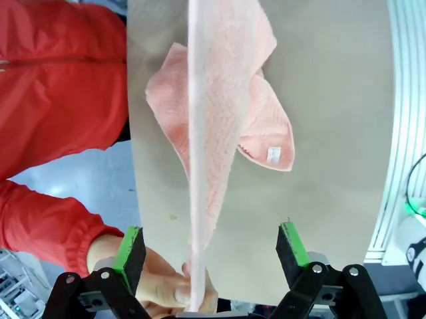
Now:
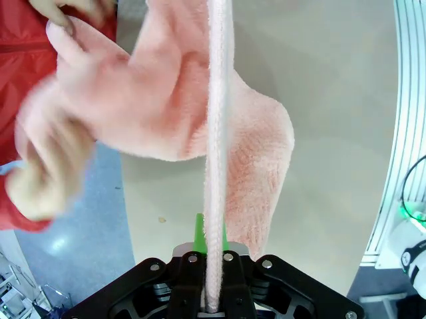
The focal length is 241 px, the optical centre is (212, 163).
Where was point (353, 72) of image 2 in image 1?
[351, 71]
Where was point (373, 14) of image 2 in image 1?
[368, 14]
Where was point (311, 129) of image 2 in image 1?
[312, 128]
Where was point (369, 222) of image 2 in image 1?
[372, 217]
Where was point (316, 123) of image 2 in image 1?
[316, 122]
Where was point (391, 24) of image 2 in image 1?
[386, 24]
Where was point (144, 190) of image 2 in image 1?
[156, 189]
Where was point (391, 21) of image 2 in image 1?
[386, 20]
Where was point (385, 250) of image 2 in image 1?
[390, 246]
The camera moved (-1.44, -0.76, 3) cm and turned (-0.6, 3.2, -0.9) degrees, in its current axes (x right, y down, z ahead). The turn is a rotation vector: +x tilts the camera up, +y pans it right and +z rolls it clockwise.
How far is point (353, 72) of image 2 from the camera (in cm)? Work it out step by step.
Match in image 1: (351, 71)
Lens distortion: too large to triangulate
Estimated depth: about 37.6 cm
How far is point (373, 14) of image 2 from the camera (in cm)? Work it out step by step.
Match in image 1: (368, 14)
Lens distortion: too large to triangulate
Estimated depth: about 32.8 cm
